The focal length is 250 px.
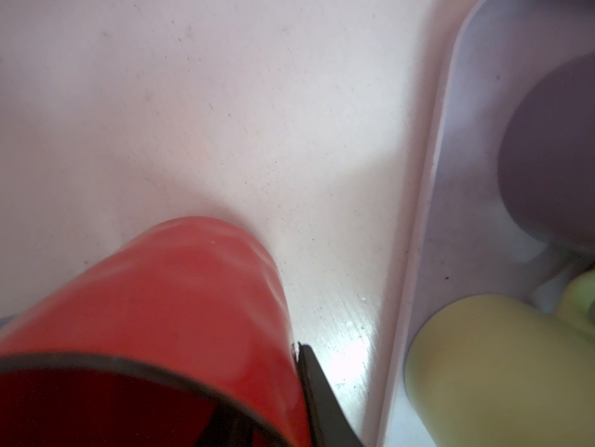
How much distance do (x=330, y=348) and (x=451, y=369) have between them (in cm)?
5.7

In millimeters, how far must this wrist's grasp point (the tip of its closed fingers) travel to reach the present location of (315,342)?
54

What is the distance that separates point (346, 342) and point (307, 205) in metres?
0.076

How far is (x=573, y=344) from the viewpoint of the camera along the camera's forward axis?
0.104 metres

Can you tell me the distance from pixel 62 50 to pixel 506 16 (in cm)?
20.3

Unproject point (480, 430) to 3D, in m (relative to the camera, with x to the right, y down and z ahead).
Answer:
(0.067, 0.071, 0.099)

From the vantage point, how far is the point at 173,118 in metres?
0.117

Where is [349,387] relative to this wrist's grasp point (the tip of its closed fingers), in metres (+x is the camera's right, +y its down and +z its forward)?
(0.038, 0.040, 0.055)

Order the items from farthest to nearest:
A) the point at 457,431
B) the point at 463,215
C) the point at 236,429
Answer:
the point at 463,215 → the point at 457,431 → the point at 236,429

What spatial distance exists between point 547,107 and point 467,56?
0.037 meters

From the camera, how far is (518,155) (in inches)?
4.68

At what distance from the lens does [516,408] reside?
3.65 inches

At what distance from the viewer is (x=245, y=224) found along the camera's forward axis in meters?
0.128

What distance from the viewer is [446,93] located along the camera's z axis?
110mm

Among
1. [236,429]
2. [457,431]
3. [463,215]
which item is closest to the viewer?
[236,429]

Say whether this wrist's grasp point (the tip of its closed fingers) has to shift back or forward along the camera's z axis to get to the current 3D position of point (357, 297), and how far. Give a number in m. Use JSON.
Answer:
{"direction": "forward", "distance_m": 0.045}

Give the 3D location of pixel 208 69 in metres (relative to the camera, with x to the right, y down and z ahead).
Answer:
(-0.043, -0.068, 0.114)

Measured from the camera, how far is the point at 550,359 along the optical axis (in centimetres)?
9.8

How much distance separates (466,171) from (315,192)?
2.87 inches

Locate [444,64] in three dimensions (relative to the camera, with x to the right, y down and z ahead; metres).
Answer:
(0.064, -0.065, 0.115)

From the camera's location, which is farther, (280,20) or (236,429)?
(280,20)

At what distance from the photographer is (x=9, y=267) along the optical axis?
0.412 ft

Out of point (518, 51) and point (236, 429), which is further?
point (518, 51)

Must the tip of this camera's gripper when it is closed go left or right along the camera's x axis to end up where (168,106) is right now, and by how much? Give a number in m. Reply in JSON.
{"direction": "left", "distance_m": 0.055}

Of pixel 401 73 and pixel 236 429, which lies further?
pixel 401 73

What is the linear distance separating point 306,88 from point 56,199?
0.457ft

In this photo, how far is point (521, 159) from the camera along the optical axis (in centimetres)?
11.8
